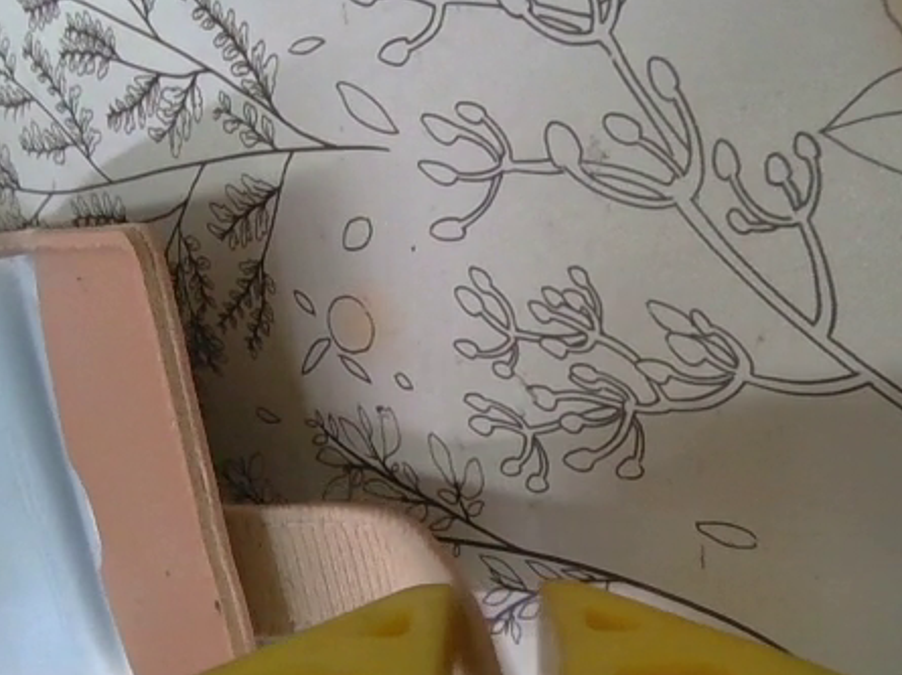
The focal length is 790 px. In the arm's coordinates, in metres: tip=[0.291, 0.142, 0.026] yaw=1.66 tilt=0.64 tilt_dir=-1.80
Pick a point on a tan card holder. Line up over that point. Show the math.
Tan card holder: at (138, 442)
Going straight down, the gripper lands at: (561, 564)
Error right in the picture: about -0.062 m
Error up in the picture: about 0.010 m
Picture right, in the arm's axes = (cos(yaw), sin(yaw)) = (cos(1.66), sin(1.66)) = (-0.089, 0.996)
Picture up, in the arm's axes = (-sin(yaw), cos(yaw)) = (-0.996, -0.089)
Move = error right * picture right + error up * picture up = -0.062 * (-0.089, 0.996) + 0.010 * (-0.996, -0.089) = (-0.004, -0.063) m
Goal = tip + move = (0.291, 0.142) + (-0.004, -0.063) = (0.287, 0.079) m
Distance to move = sqrt((-0.004)^2 + (-0.063)^2) = 0.063 m
Lined up before the move (within 0.02 m)? 0.063 >= 0.02, so no
